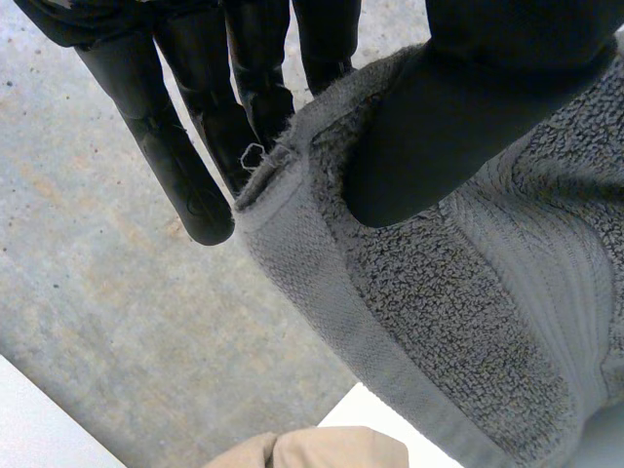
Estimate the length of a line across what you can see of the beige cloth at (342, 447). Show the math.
Actual size ≈ 16.7 cm
Edge pixels: (235, 447), (405, 447)
Size in the image = 405 - 235 = 170 px
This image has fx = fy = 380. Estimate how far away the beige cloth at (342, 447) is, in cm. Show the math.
Depth = focal length * actual size / size in the image = 380 * 16.7 / 170 = 37.3 cm
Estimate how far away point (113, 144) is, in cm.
61.5
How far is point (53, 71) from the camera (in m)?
0.601
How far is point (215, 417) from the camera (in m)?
0.634
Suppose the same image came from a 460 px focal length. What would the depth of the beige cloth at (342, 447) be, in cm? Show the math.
Depth = focal length * actual size / size in the image = 460 * 16.7 / 170 = 45.2 cm
